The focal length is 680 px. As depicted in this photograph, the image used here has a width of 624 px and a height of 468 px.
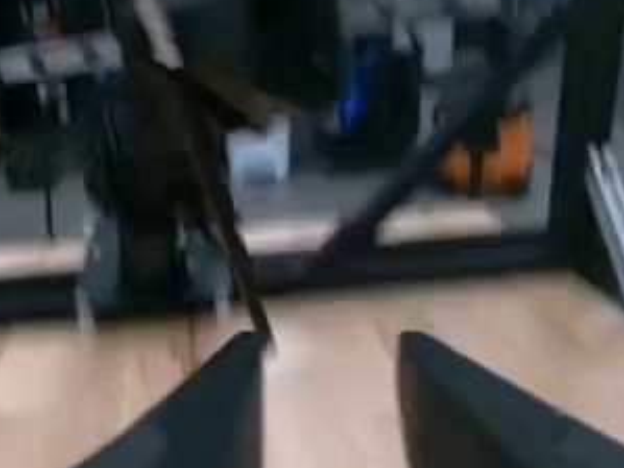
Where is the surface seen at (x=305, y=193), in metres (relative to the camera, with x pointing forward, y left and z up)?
(3.437, 0.041, 0.204)

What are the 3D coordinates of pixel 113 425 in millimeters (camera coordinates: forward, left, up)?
(399, 121, -116)

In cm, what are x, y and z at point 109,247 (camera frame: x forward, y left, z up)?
(53.1, 16.2, -1.1)

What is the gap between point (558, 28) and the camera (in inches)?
20.59

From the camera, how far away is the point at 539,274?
0.595 meters

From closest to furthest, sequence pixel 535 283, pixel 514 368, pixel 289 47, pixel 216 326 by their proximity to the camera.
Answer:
pixel 289 47 < pixel 514 368 < pixel 216 326 < pixel 535 283

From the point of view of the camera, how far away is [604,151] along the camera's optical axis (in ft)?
1.839

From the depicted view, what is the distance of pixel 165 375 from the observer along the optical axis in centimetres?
44.9

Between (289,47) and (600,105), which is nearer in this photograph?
(289,47)

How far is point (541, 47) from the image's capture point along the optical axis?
52.4 centimetres

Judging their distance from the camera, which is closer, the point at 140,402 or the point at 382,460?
the point at 382,460

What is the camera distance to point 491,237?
632 millimetres

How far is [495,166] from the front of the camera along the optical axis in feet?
10.833

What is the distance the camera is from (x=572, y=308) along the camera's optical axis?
0.536m

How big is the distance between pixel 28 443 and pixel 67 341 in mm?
119

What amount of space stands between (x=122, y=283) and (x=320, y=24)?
14.44 inches

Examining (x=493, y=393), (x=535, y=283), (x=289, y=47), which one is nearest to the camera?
(x=493, y=393)

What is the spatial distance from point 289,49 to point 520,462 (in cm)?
16.1

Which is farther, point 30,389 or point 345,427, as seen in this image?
point 30,389

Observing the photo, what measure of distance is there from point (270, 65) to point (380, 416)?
26.5 cm

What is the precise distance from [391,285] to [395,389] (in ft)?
0.500

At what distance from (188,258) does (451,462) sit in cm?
47.4

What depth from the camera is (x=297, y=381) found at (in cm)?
44.3
